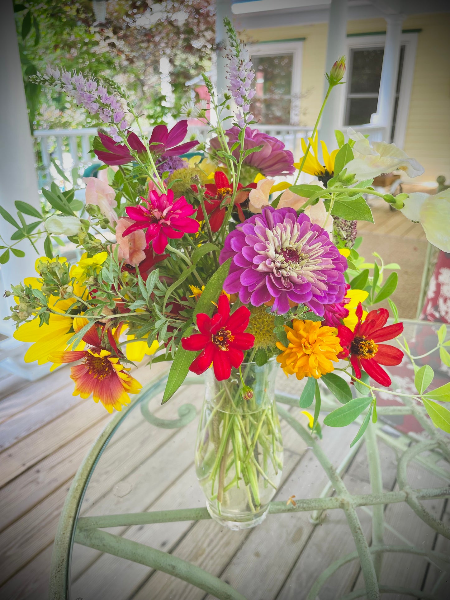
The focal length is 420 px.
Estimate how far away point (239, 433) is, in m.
0.568
